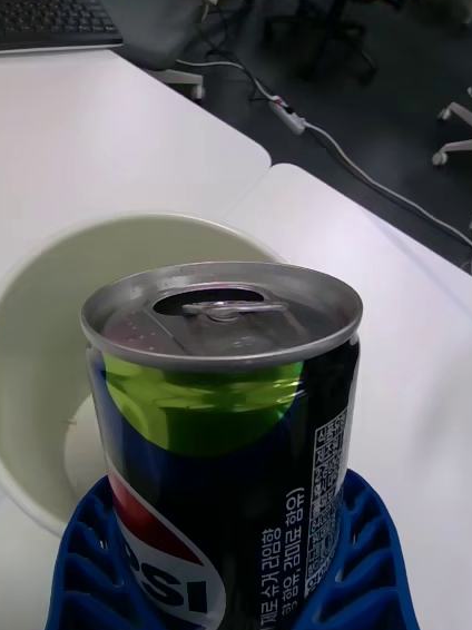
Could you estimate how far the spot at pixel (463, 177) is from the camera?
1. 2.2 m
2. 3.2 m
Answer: 1. 2.2 m
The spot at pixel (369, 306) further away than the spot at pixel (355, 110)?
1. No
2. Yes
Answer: 1. No
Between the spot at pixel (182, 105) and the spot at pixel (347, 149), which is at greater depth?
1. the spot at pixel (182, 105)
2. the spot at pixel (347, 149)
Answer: 2. the spot at pixel (347, 149)
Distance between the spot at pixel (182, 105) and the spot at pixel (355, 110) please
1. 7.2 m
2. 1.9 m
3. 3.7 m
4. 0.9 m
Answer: 2. 1.9 m
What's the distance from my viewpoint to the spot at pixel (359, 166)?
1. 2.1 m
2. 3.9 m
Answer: 1. 2.1 m
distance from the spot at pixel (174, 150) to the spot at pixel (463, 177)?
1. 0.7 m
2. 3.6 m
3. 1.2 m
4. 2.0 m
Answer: 4. 2.0 m
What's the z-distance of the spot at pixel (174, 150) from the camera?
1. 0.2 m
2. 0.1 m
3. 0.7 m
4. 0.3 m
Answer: 3. 0.7 m
